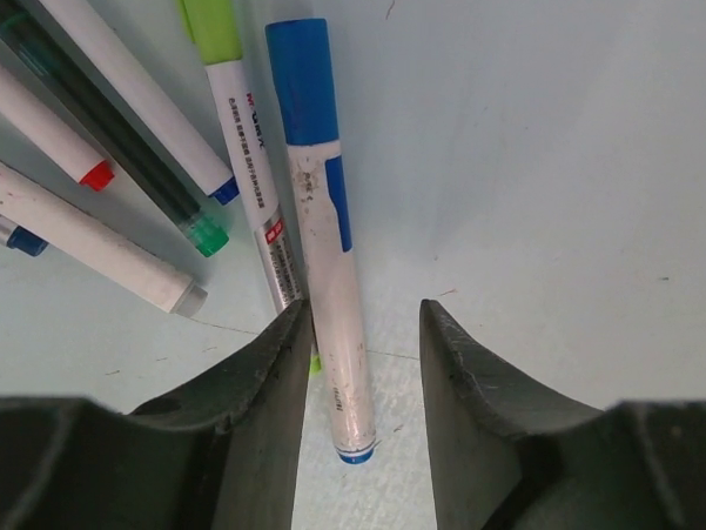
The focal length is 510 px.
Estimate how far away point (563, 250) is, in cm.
16.6
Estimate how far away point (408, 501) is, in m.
0.205
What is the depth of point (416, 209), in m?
0.158
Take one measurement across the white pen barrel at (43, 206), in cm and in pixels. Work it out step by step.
True size ~ 1.2 cm
Edge pixels: (30, 229), (51, 194)
Apparent size = sqrt((51 - 30)**2 + (229 - 194)**2) = 41 px
